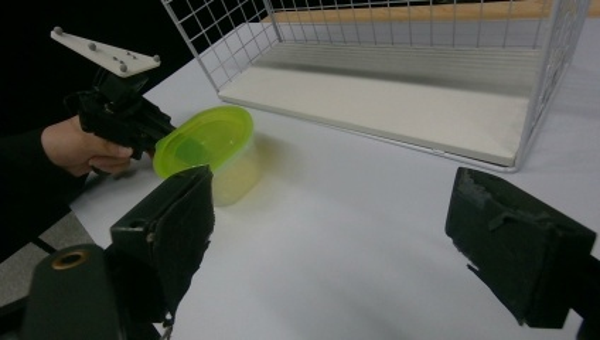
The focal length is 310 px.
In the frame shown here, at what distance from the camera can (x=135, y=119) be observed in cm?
34.4

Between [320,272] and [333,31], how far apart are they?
0.421 m

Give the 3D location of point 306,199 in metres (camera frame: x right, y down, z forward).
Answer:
(0.007, 0.026, 0.287)

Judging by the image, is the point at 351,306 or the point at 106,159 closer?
the point at 351,306

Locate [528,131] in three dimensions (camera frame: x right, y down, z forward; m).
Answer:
(0.163, -0.028, 0.216)

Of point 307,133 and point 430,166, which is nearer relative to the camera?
point 430,166

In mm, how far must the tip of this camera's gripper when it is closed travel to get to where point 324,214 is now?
160

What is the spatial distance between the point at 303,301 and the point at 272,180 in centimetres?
13.2

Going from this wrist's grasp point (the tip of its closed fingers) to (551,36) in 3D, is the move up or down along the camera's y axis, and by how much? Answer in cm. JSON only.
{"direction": "up", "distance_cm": 8.1}

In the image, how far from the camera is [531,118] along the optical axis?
0.206 meters

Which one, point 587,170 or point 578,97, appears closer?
point 587,170

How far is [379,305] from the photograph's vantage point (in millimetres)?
204

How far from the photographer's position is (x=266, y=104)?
1.314 feet

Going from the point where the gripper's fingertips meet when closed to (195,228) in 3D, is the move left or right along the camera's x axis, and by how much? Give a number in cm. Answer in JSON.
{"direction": "left", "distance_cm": 3.6}

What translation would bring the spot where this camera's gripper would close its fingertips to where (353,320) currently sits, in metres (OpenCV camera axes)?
(0.027, 0.091, 0.090)

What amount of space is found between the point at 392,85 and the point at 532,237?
30.1cm

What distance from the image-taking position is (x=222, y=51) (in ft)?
2.053

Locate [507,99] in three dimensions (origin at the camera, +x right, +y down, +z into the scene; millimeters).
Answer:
(186, -63, 271)

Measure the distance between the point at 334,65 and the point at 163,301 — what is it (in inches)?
15.40

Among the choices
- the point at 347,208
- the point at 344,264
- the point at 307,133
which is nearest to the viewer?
the point at 344,264

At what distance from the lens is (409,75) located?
0.342 m

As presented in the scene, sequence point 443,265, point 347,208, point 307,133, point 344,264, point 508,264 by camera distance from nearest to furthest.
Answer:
1. point 508,264
2. point 443,265
3. point 344,264
4. point 347,208
5. point 307,133

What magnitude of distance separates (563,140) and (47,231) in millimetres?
1726

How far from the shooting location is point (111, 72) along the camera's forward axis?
306 millimetres

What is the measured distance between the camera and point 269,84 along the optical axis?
43.5 centimetres

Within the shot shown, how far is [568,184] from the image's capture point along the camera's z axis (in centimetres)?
21.8
